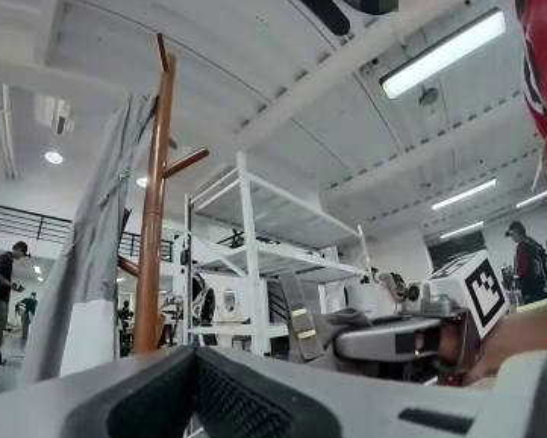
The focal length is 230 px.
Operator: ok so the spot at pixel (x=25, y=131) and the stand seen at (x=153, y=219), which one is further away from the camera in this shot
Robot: spot at pixel (x=25, y=131)
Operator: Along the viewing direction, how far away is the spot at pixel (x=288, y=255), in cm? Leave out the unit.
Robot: 134.5
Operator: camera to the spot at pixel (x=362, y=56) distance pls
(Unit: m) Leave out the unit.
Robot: 1.658
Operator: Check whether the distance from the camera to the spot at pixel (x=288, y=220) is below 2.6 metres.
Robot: Yes.
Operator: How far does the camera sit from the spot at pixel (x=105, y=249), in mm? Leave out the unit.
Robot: 241
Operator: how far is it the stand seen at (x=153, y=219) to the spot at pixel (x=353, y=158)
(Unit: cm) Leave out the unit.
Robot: 332.8
